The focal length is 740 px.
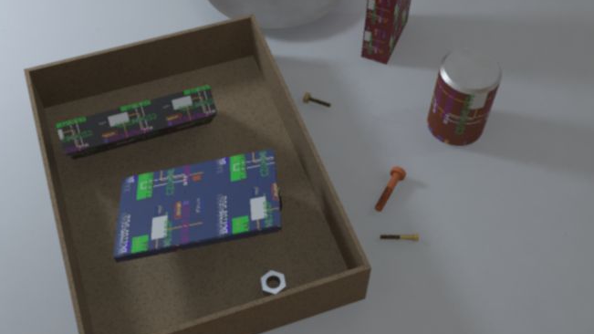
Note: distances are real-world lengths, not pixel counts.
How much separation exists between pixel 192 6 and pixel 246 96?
195 millimetres

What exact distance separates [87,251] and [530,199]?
0.536 m

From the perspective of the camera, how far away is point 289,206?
0.901 meters

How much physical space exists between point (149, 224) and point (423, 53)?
47.7cm

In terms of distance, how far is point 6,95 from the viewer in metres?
1.003

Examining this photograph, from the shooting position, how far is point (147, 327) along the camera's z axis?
31.90 inches

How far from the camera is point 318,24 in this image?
1086 millimetres

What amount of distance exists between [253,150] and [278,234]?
129 mm

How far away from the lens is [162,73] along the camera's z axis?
1012mm

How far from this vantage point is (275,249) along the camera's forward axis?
0.867 metres

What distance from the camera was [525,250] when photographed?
2.863 feet

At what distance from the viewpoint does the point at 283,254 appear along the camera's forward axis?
2.834 feet

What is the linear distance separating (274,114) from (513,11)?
40.4 centimetres

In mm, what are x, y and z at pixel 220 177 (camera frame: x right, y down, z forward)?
(-86, 12, 836)

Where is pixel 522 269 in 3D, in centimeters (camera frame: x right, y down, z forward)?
(26.1, 11.9, 85.8)

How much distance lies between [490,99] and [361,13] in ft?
0.945

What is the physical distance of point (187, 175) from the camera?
0.848 meters

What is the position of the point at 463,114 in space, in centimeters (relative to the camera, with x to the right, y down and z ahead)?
(20.1, -6.4, 90.3)
